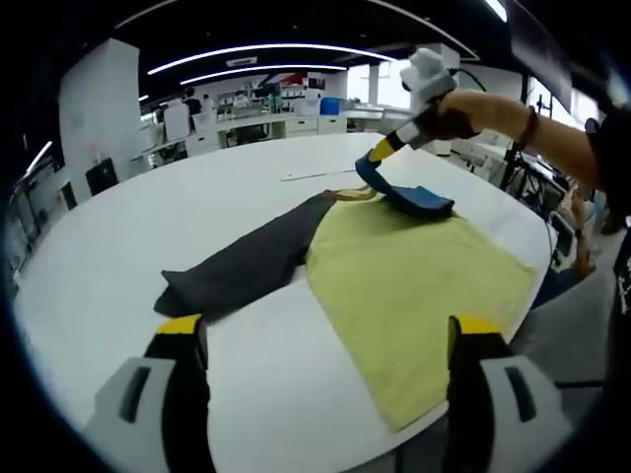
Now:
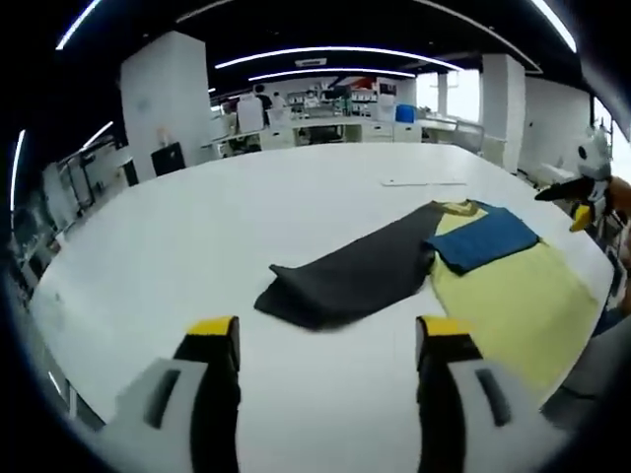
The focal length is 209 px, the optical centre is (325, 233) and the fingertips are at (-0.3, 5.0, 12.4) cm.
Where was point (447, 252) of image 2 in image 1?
[325, 240]
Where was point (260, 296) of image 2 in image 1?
[158, 299]
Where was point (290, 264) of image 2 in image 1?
[180, 268]
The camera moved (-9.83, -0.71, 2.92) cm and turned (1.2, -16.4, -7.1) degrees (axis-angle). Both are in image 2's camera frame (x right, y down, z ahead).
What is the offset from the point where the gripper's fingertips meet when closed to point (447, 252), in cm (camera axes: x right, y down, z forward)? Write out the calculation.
In image 1: (325, 240)
Lens distortion: too large to triangulate
Estimated depth: about 28.1 cm
Right of the camera: about 18.7 cm
Down from the camera: about 3.0 cm
Offset = (right, down, depth) - fingertips = (18.7, 3.0, 28.1) - (-0.3, 5.0, 12.4) = (19.0, -2.0, 15.7) cm
Is that point where the fingertips would close? no
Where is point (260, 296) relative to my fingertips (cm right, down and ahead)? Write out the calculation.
In image 1: (158, 299)
Lens distortion: too large to triangulate
Estimated depth: about 25.5 cm
Right of the camera: about -8.4 cm
Down from the camera: about 8.2 cm
Offset = (right, down, depth) - fingertips = (-8.4, 8.2, 25.5) - (-0.3, 5.0, 12.4) = (-8.1, 3.2, 13.1) cm
Is that point where the fingertips would close? no
